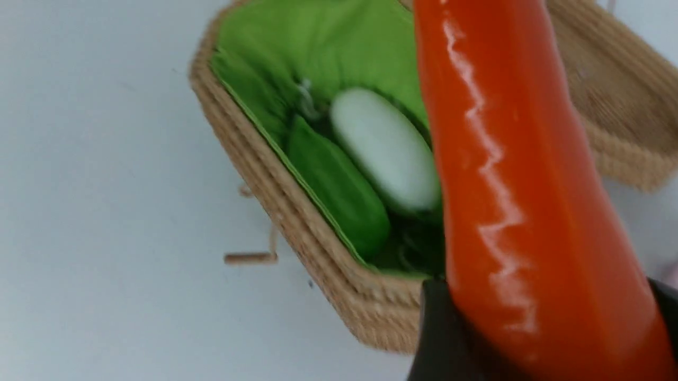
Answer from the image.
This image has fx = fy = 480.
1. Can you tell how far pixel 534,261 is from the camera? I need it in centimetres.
About 8.8 centimetres.
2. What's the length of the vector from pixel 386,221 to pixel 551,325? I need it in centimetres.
About 26.6 centimetres.
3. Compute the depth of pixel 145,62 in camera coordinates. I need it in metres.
About 0.532 metres.
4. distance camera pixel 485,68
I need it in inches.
About 3.6 inches.
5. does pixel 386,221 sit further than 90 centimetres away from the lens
Nope.
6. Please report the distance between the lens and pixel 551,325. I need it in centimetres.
About 8.7 centimetres.
